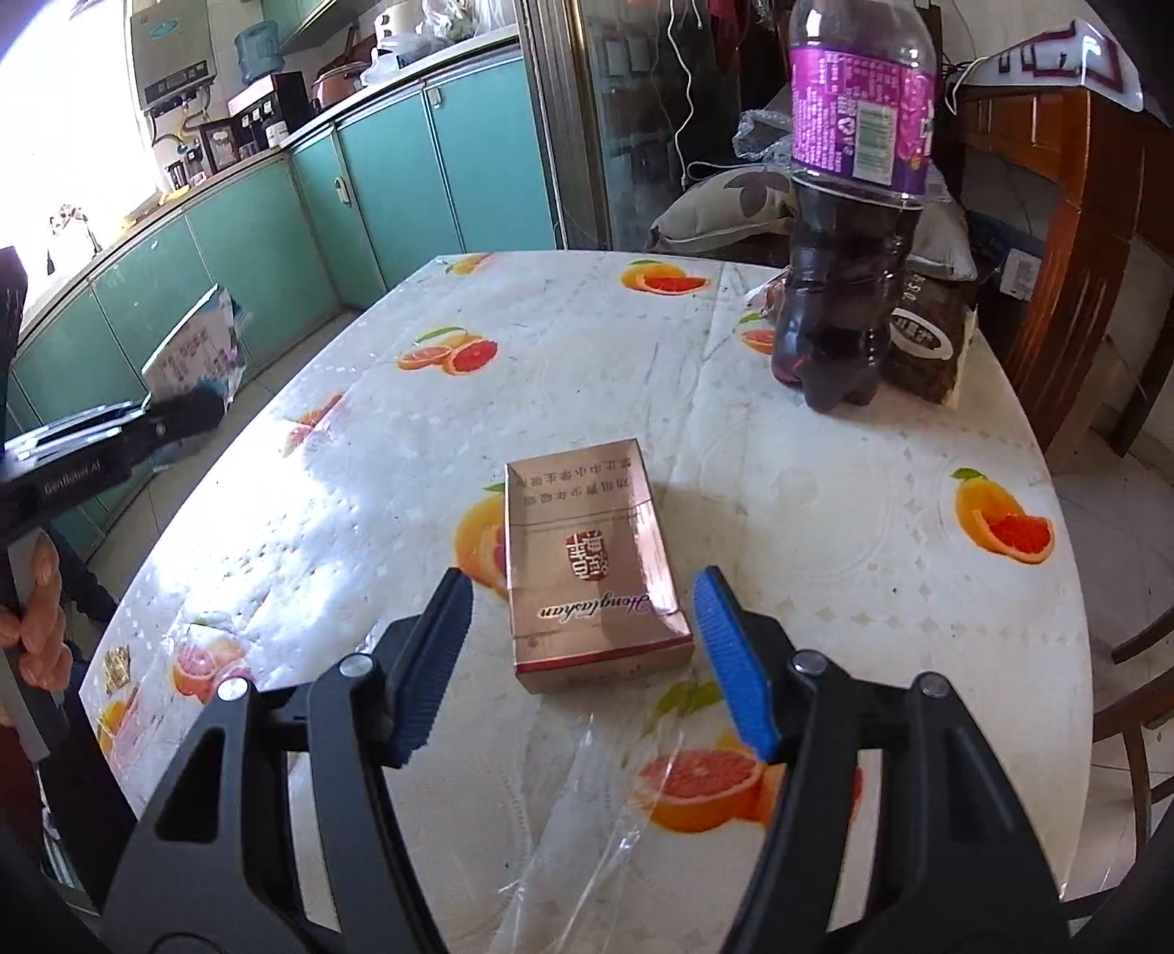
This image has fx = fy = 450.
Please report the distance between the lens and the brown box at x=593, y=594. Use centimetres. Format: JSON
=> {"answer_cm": 13.7}
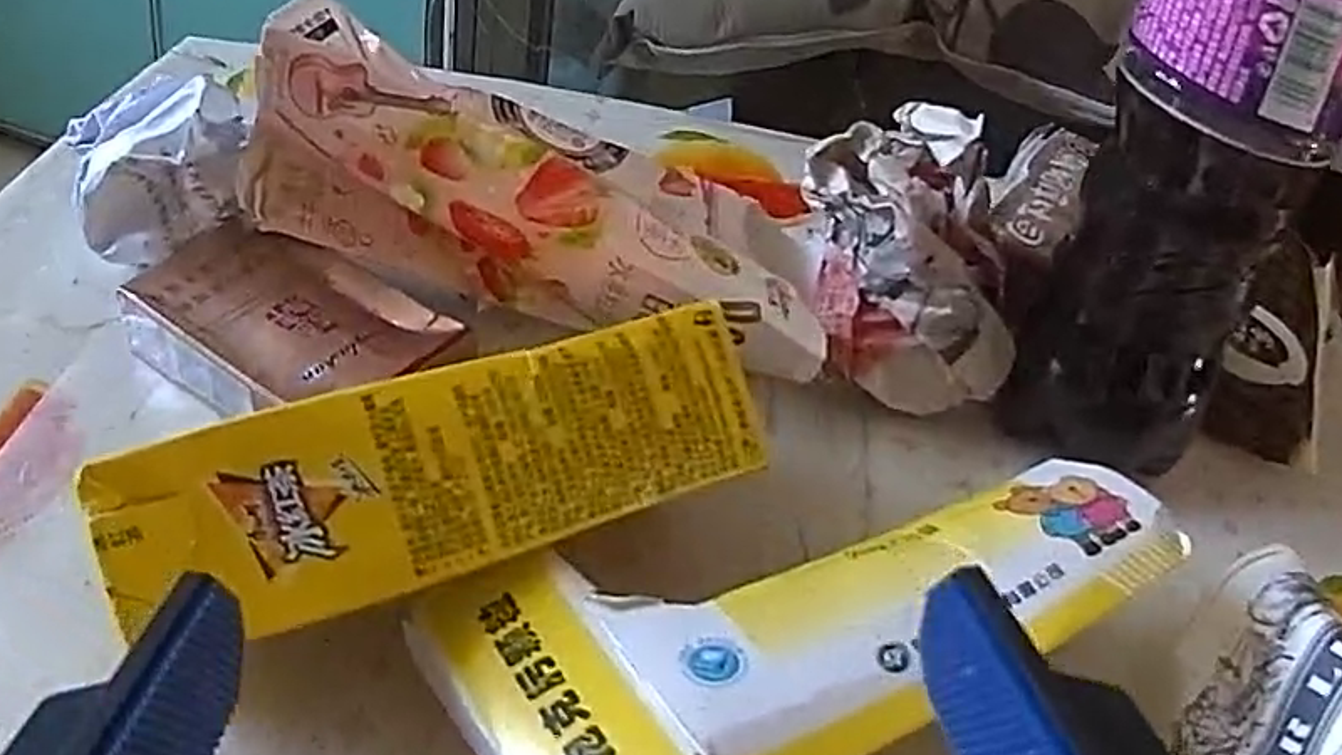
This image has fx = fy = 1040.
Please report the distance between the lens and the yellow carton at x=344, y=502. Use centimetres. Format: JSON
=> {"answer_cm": 17.3}
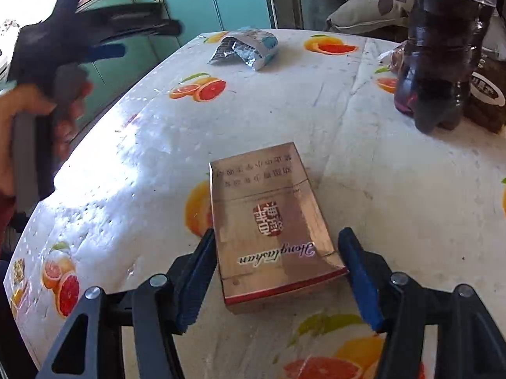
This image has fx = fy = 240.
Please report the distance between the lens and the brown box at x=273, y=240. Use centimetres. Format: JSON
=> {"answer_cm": 10.6}
